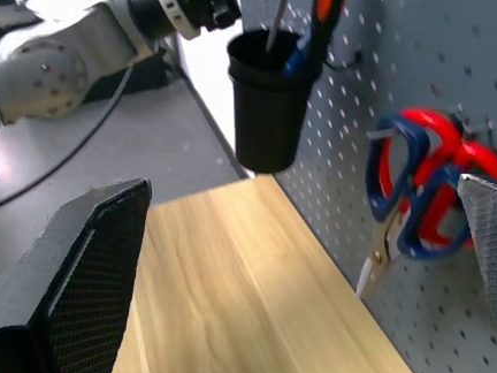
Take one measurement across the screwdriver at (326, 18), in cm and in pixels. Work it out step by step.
Real size ≈ 2.0 cm
Endpoints: (311, 13), (337, 22)
Size in the image = √((337 − 311)² + (22 − 13)²) = 28 px
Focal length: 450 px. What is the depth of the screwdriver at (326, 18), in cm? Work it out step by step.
Depth = focal length × real size / size in the image = 450 × 2.0 / 28 = 32.1 cm
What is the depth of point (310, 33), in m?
0.35
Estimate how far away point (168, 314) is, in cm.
48.5
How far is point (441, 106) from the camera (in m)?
0.30
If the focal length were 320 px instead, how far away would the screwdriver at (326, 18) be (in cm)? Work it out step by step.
Depth = focal length × real size / size in the image = 320 × 2.0 / 28 = 22.9 cm
